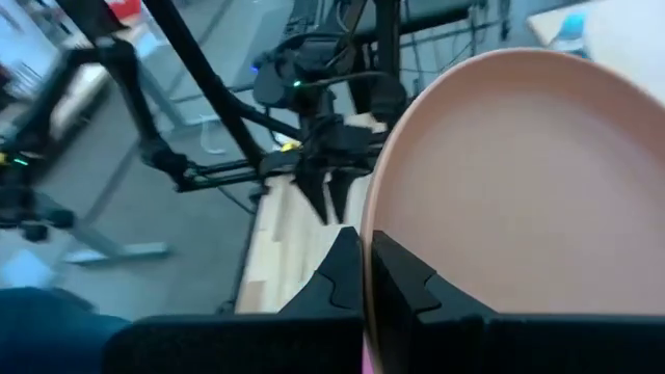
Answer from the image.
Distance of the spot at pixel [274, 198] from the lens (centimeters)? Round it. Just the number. 85
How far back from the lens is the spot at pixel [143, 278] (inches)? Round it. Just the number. 75
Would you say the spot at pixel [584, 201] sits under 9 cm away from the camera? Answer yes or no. no
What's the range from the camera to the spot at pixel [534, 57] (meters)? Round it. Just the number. 0.15
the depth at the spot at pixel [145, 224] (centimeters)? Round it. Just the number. 221
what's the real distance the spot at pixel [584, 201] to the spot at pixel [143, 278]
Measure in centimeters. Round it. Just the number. 218
